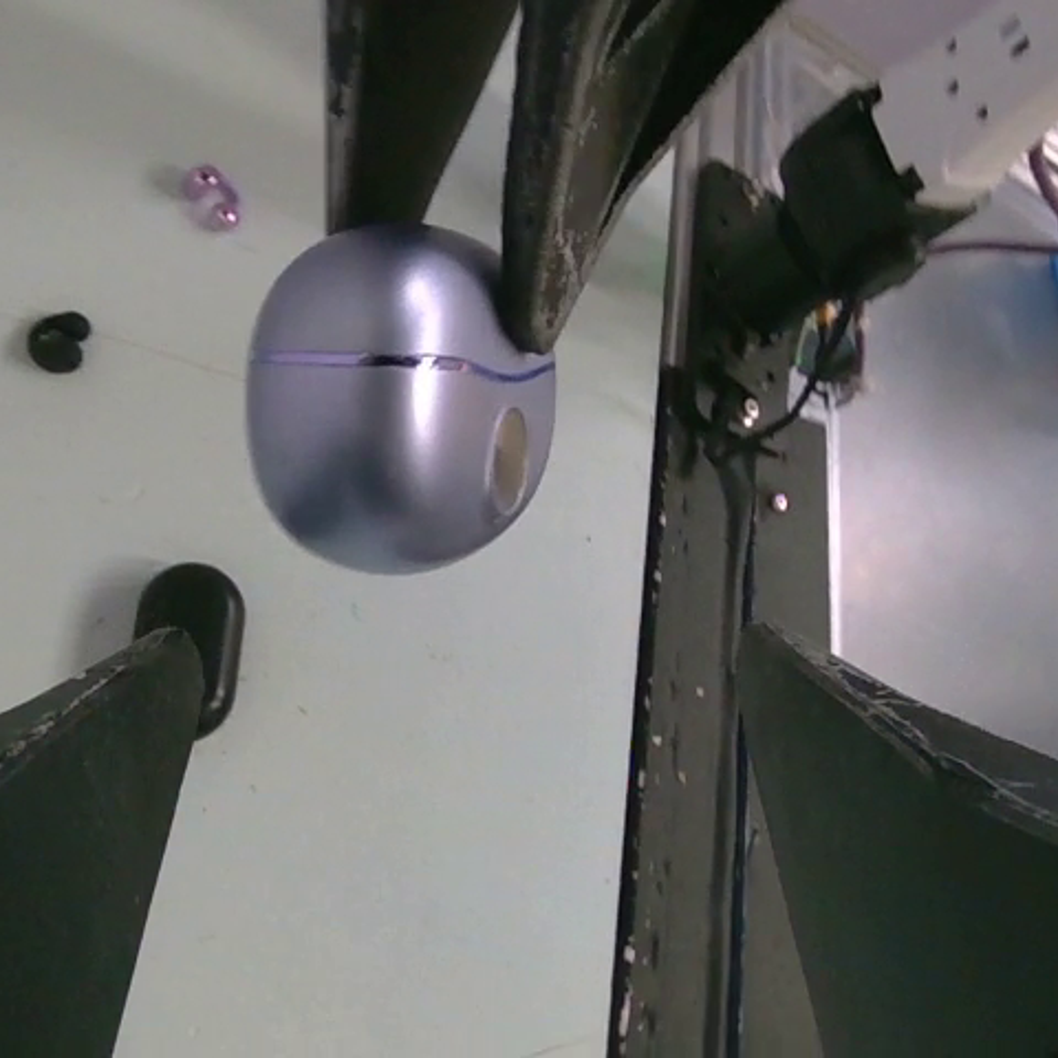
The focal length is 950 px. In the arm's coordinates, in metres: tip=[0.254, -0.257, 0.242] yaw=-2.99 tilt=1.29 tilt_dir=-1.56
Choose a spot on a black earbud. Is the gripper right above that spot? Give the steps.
Black earbud: at (56, 340)
Where the gripper would land: (185, 802)
Offset right in the image ≈ -0.070 m
Offset up in the image ≈ 0.170 m
Image right, in the arm's axes = (cos(yaw), sin(yaw)) = (cos(-2.99), sin(-2.99)) = (-0.989, -0.151)
Image up, in the arm's axes = (-sin(yaw), cos(yaw)) = (0.151, -0.989)
Move = offset right × image right + offset up × image up = -0.070 × (-0.989, -0.151) + 0.170 × (0.151, -0.989) = (0.095, -0.158) m
Target = tip + move = (0.254, -0.257) + (0.095, -0.158) = (0.349, -0.415) m
Length of the move = √(0.095² + (-0.158)²) = 0.184 m
Lined up (within 0.02 m)? 0.184 ≥ 0.02, so no
